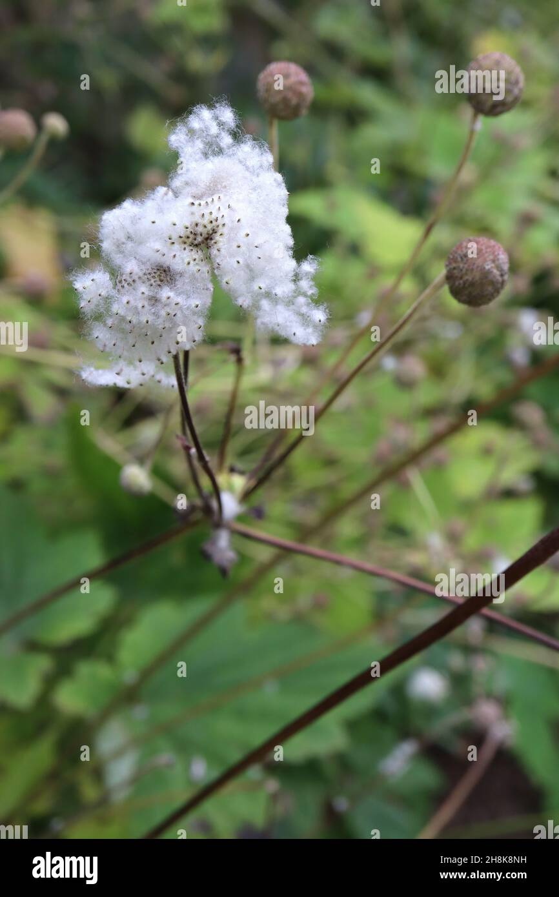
Input: Please tell me the depth of the white cotton-like seed cluster as seen from the camera.
1) 113 centimeters
2) 61 centimeters
3) 33 centimeters
4) 18 centimeters
Output: 4
Input: check: width of the white cotton-like seed cluster < 7 centimeters?
1) No
2) Yes
Output: 2
Input: How far would I have to move to get from the white cotton-like seed cluster near <192, 253> to the round brown seed pod near <476, 271> in a straight line?
1) 20 centimeters
2) 10 centimeters
3) 5 centimeters
Output: 3
Input: What is the depth value of the thin curved stem near <390, 291>?
1) 10 centimeters
2) 22 centimeters
3) 33 centimeters
4) 14 centimeters
Output: 2
Input: From this photo, how wide is the round brown seed pod near <476, 271> (cm)? Roughly is fine.
Output: 1 centimeter.
